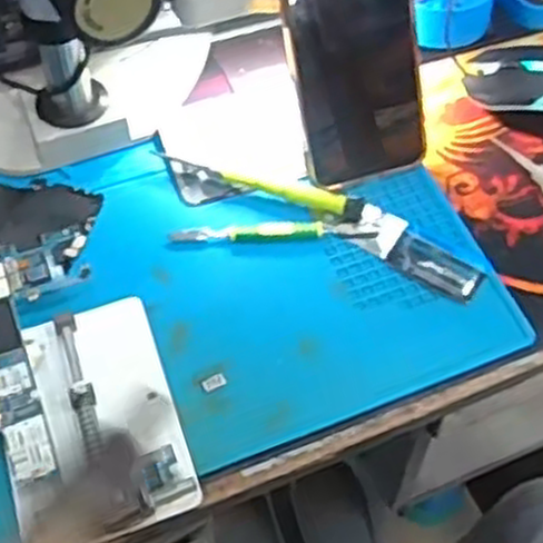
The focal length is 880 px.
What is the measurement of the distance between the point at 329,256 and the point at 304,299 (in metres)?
0.032

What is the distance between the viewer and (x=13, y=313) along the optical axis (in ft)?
1.517

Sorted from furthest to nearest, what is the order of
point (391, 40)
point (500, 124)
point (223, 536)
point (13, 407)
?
point (223, 536) → point (500, 124) → point (391, 40) → point (13, 407)

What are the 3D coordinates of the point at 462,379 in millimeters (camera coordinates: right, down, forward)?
(102, 57, 473)

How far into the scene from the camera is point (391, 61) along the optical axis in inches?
19.98

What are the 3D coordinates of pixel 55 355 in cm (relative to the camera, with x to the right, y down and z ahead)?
(-10.9, 4.1, 46.3)

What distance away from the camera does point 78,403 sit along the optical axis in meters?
0.449

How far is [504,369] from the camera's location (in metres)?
0.479

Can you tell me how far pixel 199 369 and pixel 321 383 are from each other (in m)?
0.063

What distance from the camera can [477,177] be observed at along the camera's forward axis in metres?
0.545

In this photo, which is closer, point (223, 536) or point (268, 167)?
point (268, 167)

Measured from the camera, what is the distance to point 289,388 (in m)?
0.463

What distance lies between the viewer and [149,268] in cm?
50.2

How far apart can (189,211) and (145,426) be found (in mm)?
134

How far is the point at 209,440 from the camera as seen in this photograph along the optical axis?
1.460ft

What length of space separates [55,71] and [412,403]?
270 mm

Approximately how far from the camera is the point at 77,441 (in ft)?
1.439

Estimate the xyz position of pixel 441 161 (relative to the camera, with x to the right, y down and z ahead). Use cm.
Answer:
(10.9, -7.0, 55.5)

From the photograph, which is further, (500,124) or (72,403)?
(500,124)

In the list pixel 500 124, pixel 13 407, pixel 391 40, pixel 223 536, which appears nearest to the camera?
pixel 13 407

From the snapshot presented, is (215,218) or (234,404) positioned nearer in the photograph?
(234,404)

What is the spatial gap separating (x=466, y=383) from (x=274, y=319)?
108 millimetres

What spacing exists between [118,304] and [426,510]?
765mm
